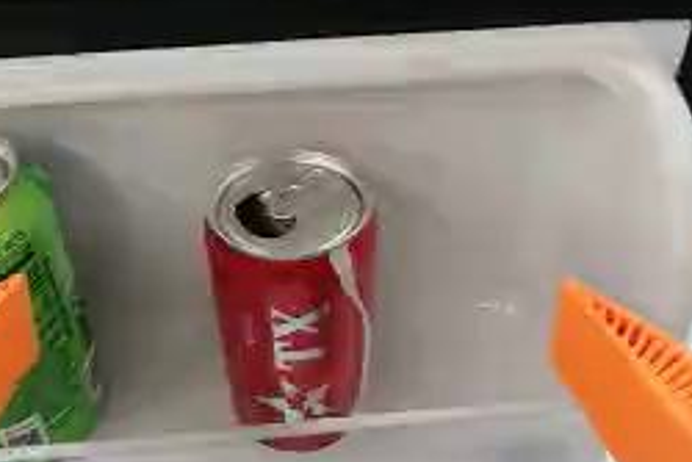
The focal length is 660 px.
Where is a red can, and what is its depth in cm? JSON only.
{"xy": [294, 311], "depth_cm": 20.1}
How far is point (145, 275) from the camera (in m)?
0.262
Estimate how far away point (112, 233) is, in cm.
25.2
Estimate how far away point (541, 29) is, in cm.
21.6
